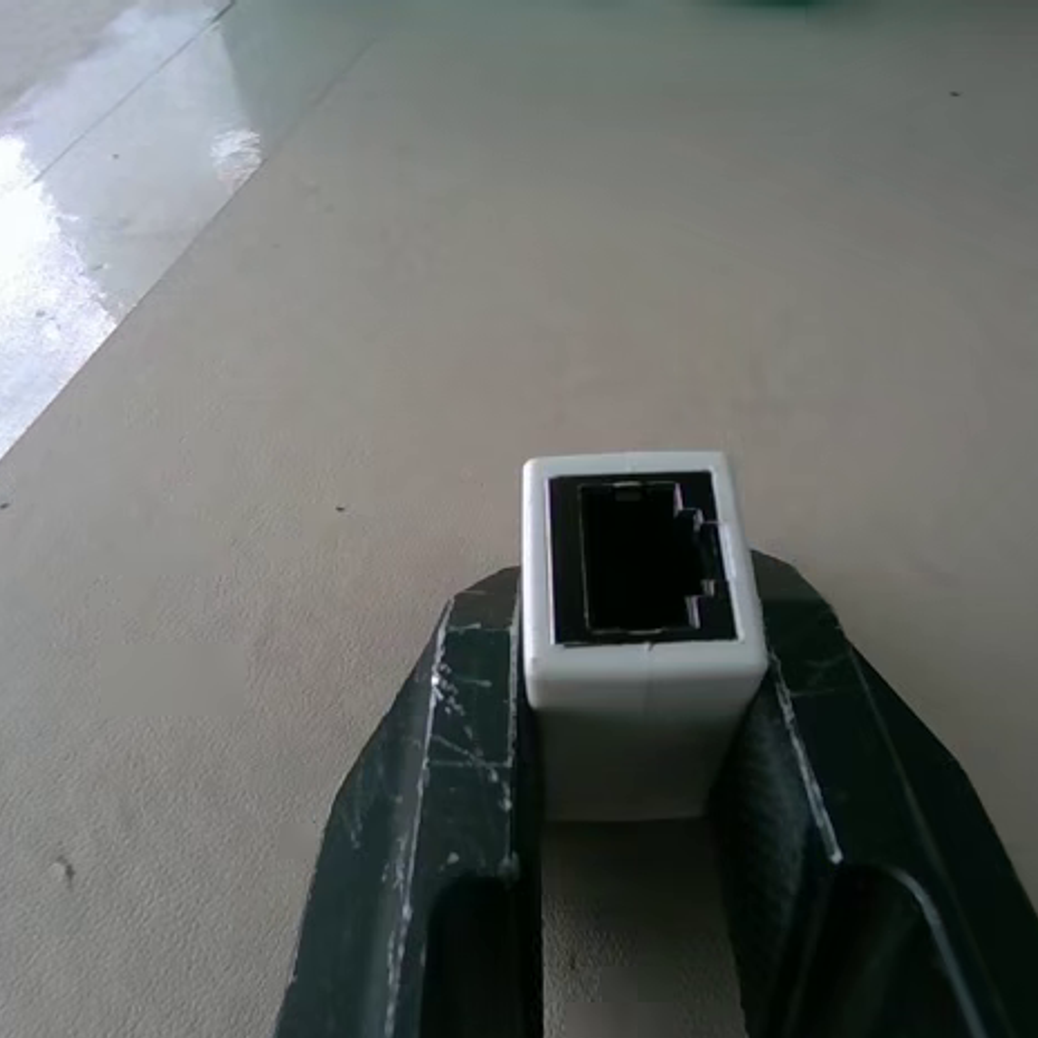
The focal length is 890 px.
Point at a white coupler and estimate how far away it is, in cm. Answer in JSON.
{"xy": [640, 712], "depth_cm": 7.0}
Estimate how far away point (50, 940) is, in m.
0.083
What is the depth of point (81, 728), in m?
0.096
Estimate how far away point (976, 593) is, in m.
0.101
